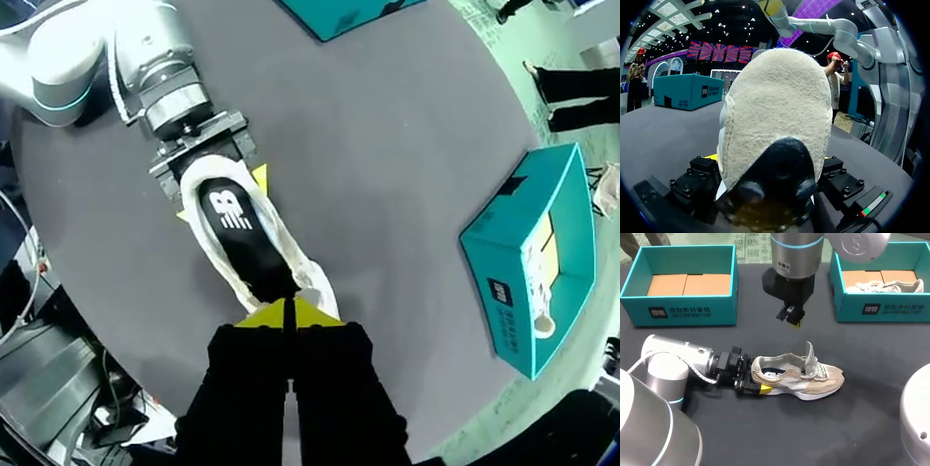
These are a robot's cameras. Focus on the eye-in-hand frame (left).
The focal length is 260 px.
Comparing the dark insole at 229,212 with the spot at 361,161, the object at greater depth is the spot at 361,161.
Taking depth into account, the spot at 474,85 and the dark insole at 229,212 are 49.1 cm apart.
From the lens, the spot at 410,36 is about 34.1 cm away.
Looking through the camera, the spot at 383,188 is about 36.3 cm away.
